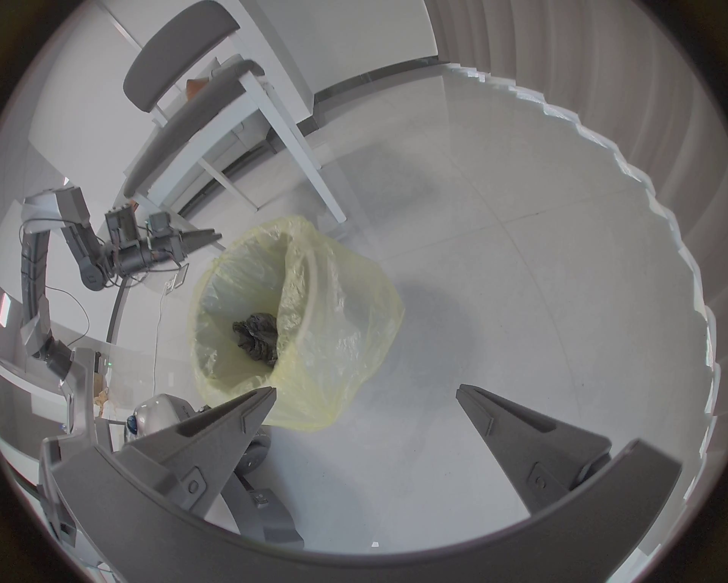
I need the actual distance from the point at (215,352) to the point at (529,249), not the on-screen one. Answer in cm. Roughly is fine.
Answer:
About 59 centimeters.
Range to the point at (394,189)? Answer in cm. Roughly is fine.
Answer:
About 52 centimeters.
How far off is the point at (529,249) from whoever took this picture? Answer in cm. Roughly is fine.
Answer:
About 33 centimeters.
